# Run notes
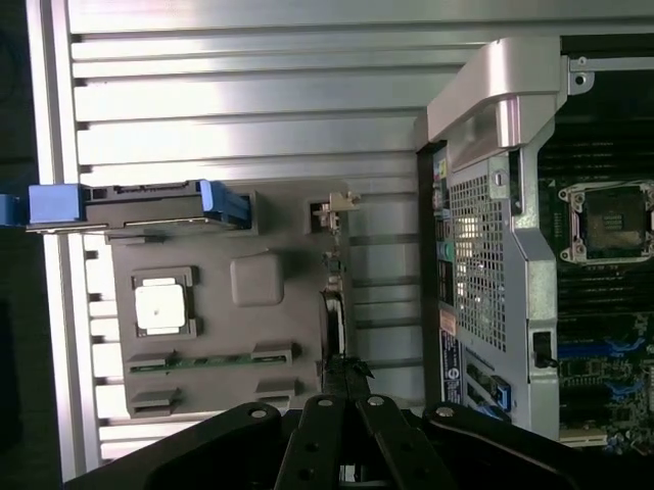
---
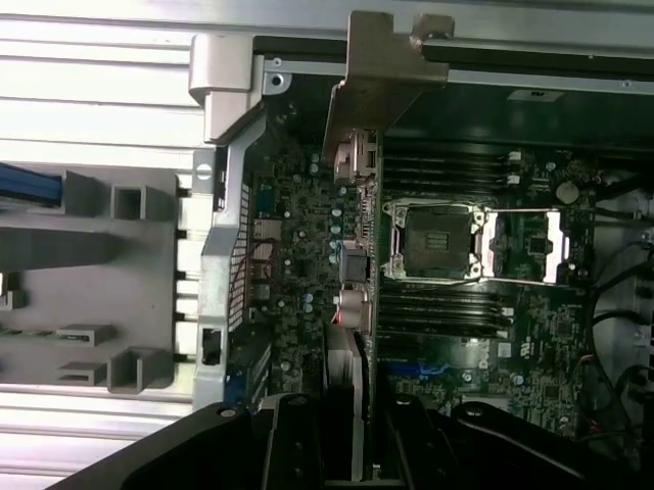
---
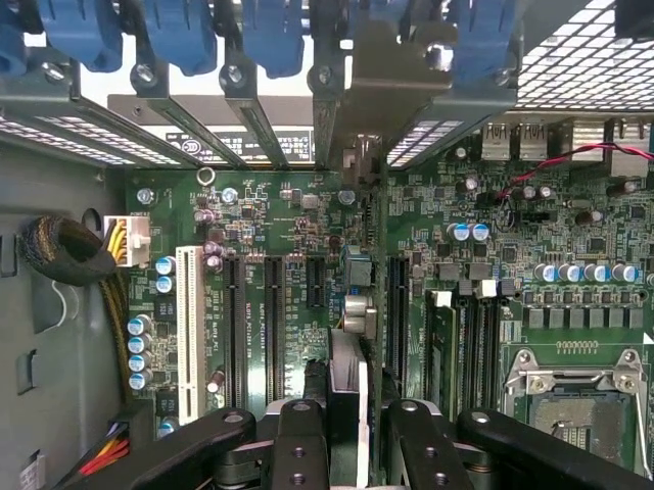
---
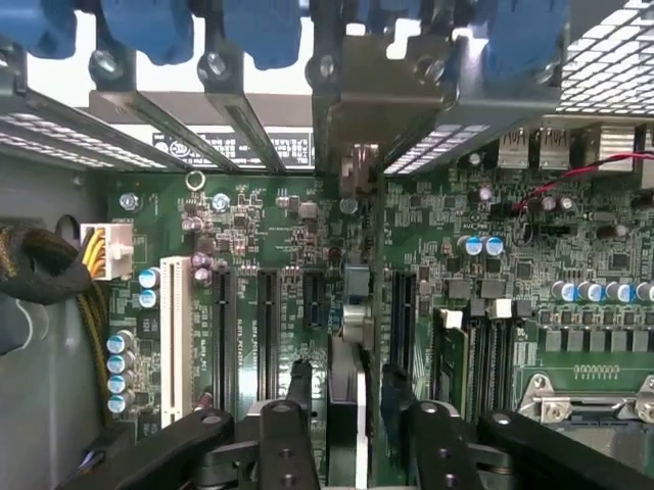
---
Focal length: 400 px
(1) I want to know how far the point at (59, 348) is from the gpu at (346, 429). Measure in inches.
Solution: 4.9 in
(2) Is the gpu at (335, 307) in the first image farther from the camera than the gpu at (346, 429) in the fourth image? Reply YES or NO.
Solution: YES
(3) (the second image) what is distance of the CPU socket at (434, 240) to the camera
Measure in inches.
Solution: 14.2 in
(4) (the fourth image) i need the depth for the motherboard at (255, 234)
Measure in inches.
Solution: 7.2 in
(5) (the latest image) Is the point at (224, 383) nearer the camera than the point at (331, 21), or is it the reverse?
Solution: the point at (331, 21)
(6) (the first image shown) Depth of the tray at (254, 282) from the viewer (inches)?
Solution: 9.1 in
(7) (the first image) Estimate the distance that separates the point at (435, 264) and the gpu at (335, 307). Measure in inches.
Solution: 4.6 in
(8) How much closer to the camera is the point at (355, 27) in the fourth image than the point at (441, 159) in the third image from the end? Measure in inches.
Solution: 11.3 in
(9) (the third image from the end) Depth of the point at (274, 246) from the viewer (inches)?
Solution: 13.5 in
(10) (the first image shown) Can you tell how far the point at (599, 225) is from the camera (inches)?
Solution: 14.4 in
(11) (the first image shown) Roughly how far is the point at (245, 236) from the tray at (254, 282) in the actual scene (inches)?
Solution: 5.7 in
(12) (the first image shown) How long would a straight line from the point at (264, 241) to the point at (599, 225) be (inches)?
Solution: 12.1 in
